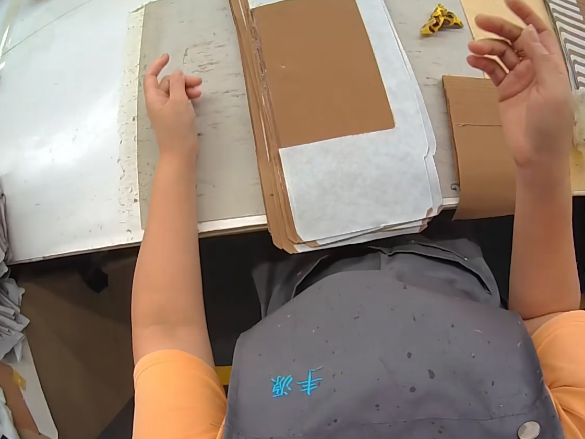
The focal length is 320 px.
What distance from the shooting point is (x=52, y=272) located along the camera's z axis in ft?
1.99

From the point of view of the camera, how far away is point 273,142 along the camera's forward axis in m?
0.36

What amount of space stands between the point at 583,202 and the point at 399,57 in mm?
1301

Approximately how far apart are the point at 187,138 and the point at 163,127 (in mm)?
32

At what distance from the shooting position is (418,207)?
355mm

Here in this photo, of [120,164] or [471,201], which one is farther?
[120,164]

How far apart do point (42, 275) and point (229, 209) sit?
22.35 inches

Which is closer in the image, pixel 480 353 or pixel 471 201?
pixel 480 353

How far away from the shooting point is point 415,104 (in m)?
0.35

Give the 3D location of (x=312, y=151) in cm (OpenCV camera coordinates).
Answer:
(2.2, -7.8, 36.1)

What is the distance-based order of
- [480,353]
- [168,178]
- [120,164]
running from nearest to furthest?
1. [480,353]
2. [168,178]
3. [120,164]

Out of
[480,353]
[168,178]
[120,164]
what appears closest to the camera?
[480,353]

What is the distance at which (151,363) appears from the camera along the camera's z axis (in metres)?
0.24

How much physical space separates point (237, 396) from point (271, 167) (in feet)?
0.81

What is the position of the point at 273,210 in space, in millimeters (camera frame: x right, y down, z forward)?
(-21, -11, 370)

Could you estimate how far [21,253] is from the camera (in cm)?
41.1

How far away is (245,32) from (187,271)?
0.30 metres

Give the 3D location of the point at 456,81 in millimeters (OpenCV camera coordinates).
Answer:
(211, -184, 354)

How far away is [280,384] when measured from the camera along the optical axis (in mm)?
212

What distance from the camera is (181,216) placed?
0.35m

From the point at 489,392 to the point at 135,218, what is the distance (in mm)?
431

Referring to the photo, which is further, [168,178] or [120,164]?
[120,164]

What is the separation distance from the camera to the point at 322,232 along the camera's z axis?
35.7 cm
